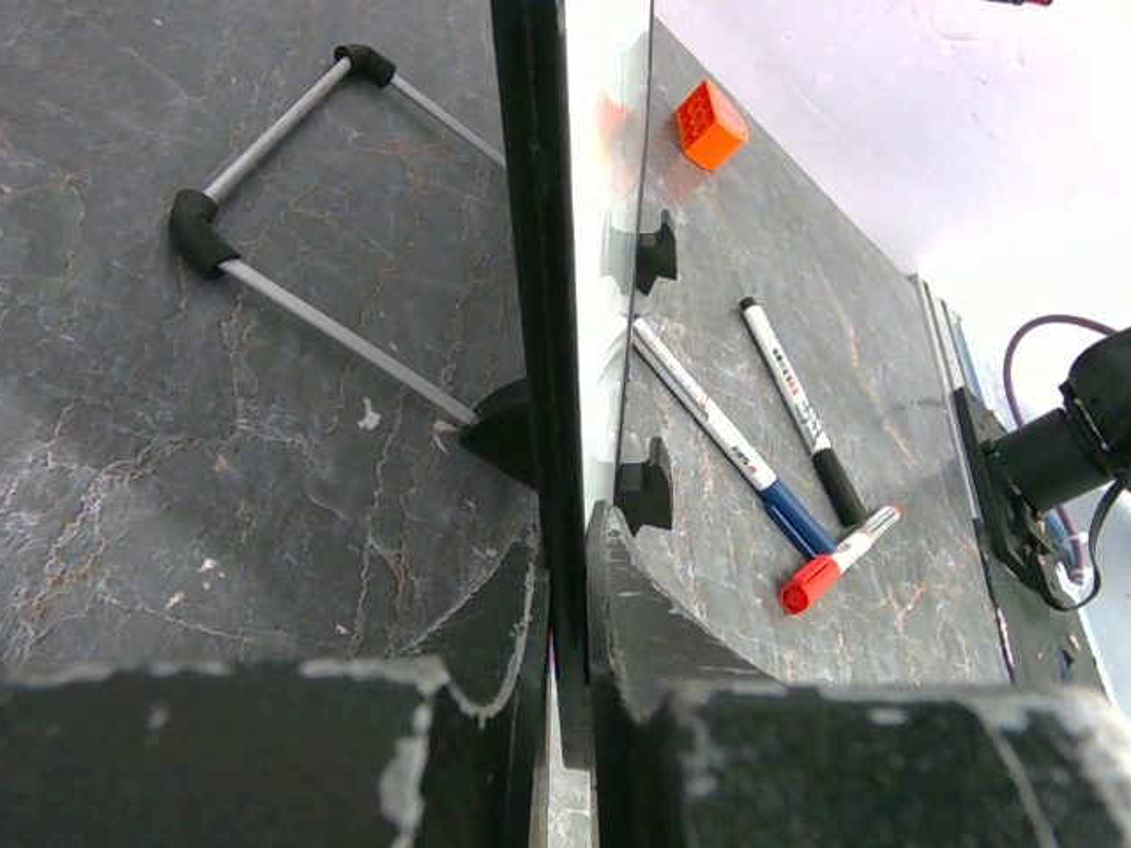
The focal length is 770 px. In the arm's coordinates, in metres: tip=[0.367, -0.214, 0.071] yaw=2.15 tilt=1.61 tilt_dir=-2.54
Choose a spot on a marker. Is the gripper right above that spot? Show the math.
Marker: at (836, 484)
Where the gripper would land: (419, 646)
Error right in the image ~ 0.211 m
Error up in the image ~ 0.147 m
Image right, in the arm's axes = (cos(yaw), sin(yaw)) = (cos(2.15), sin(2.15)) = (-0.547, 0.837)
Image up, in the arm's axes = (-sin(yaw), cos(yaw)) = (-0.837, -0.547)
Move = error right * image right + error up * image up = 0.211 * (-0.547, 0.837) + 0.147 * (-0.837, -0.547) = (-0.238, 0.096) m
Target = tip + move = (0.367, -0.214) + (-0.238, 0.096) = (0.129, -0.118) m
Length of the move = sqrt((-0.238)**2 + 0.096**2) = 0.257 m
Lined up (within 0.02 m)? 0.257 >= 0.02, so no
